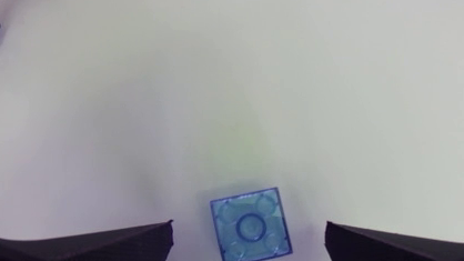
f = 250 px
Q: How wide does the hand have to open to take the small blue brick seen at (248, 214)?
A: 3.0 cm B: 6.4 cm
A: A
